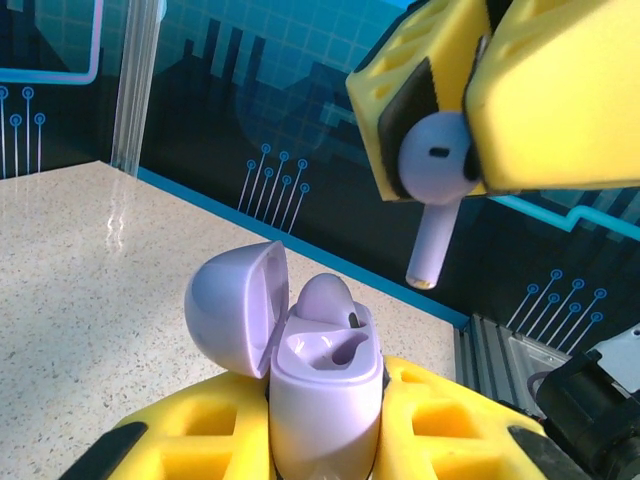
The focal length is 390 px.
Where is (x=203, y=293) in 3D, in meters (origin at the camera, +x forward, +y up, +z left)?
(0.067, -0.009, 0.020)

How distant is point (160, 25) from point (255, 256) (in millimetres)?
765

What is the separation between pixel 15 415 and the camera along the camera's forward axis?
0.295 meters

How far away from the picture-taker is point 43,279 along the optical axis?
0.423 m

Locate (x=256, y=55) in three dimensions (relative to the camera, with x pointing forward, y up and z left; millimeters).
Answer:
(654, 311, 107)

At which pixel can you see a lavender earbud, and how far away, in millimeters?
(437, 165), 63 millimeters

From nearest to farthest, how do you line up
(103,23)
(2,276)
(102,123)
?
(2,276) → (103,23) → (102,123)

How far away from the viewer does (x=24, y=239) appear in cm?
46.9

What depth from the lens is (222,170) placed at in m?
0.745

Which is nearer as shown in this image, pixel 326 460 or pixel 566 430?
pixel 326 460

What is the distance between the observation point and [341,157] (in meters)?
0.671

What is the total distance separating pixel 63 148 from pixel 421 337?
2.158 ft

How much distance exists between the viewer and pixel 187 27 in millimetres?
669

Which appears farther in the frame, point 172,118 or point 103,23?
point 172,118

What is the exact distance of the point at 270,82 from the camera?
663 mm

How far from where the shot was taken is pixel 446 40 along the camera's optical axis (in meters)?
0.081

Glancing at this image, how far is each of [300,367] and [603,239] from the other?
2.272 feet

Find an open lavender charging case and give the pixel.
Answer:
[322, 385]

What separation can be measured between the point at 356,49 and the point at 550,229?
1.372 ft
